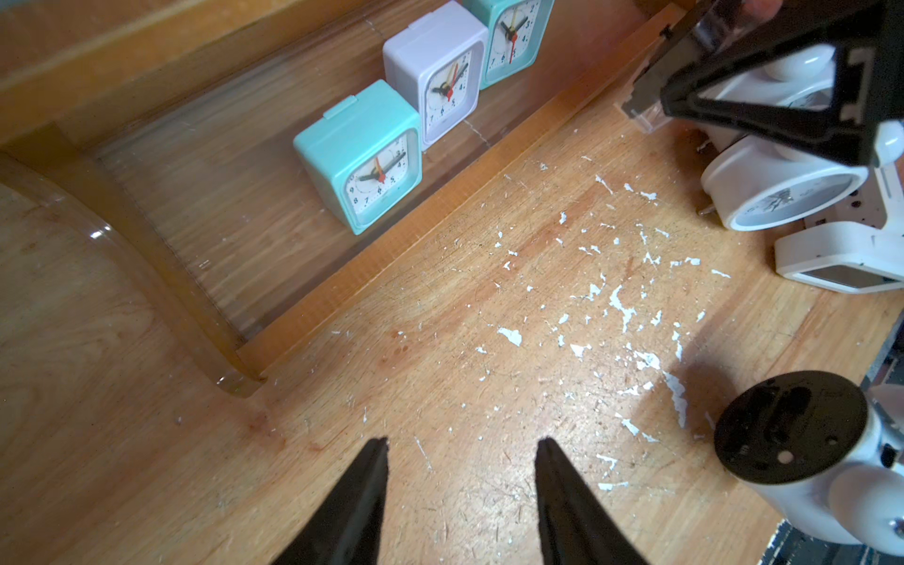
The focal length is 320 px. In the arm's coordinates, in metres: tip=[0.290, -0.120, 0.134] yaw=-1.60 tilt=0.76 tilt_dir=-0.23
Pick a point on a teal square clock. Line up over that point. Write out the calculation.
Teal square clock: pixel (359, 148)
Where the gripper would land: (424, 406)
Error right in the image ≈ -0.042 m
Error up in the image ≈ 0.121 m
Image right, in the arm's axes = (cos(yaw), sin(yaw)) = (cos(-1.60), sin(-1.60)) = (-0.029, -1.000)
Image up, in the arm's axes = (-sin(yaw), cos(yaw)) = (1.000, -0.029)
Move = error right * image right + error up * image up = -0.042 * (-0.029, -1.000) + 0.121 * (1.000, -0.029) = (0.122, 0.038) m
Goal = tip + move = (0.290, -0.120) + (0.122, 0.038) = (0.412, -0.082) m
Length of the move = sqrt(0.122^2 + 0.038^2) = 0.128 m
Already lined up (within 0.02 m)? 0.128 >= 0.02, so no
